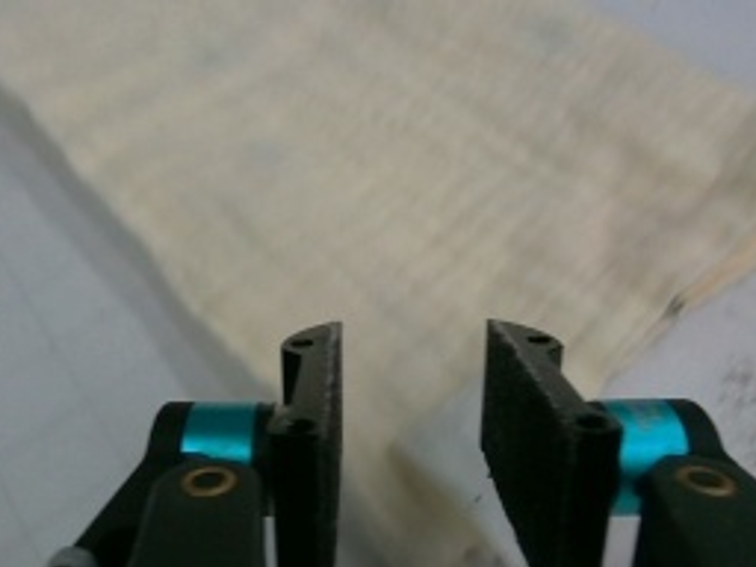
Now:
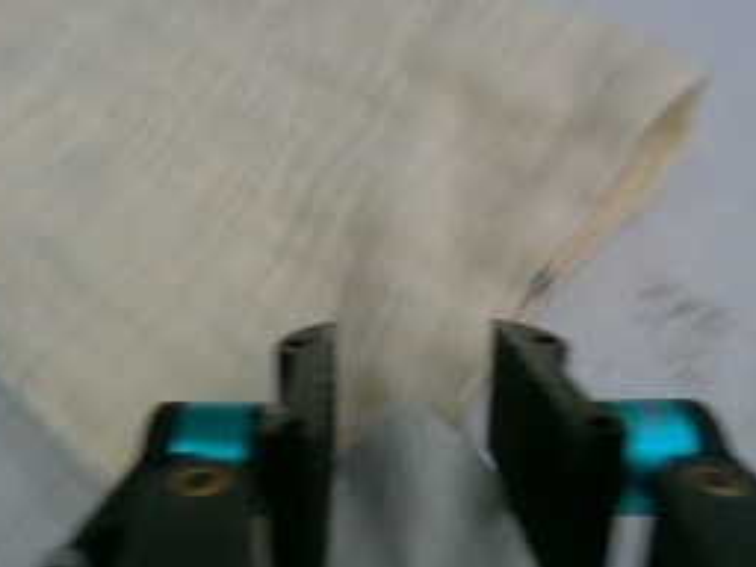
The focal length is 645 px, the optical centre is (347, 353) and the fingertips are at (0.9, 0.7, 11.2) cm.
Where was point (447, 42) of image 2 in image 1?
[611, 109]
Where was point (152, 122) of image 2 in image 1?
[331, 127]
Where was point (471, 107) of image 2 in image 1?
[628, 163]
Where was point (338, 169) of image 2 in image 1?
[501, 196]
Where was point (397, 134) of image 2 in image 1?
[558, 177]
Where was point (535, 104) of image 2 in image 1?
[688, 166]
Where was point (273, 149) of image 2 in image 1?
[441, 167]
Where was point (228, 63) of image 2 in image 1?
[408, 90]
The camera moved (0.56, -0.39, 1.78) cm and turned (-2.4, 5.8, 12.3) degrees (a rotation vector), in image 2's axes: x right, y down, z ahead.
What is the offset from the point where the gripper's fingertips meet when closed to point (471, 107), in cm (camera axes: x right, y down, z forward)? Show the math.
Match in image 1: (628, 163)
Lens distortion: too large to triangulate
Estimated depth ~ 15.1 cm
Right of the camera = (x - centre x) * depth / focal length = (471 - 347) * 15.1 / 645 = 2.9 cm
Down from the camera = (y - centre y) * depth / focal length = (107 - 353) * 15.1 / 645 = -5.8 cm
From the fingertips = (right, down, depth) - fingertips = (2.9, -5.8, 15.1) - (0.9, 0.7, 11.2) = (2.0, -6.5, 3.9) cm
Between the fingers? no
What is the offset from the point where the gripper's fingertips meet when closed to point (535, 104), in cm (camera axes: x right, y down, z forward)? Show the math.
Match in image 1: (688, 166)
Lens distortion: too large to triangulate
Estimated depth ~ 14.6 cm
Right of the camera = (x - centre x) * depth / focal length = (535 - 347) * 14.6 / 645 = 4.3 cm
Down from the camera = (y - centre y) * depth / focal length = (104 - 353) * 14.6 / 645 = -5.6 cm
From the fingertips = (right, down, depth) - fingertips = (4.3, -5.6, 14.6) - (0.9, 0.7, 11.2) = (3.4, -6.3, 3.4) cm
Between the fingers? no
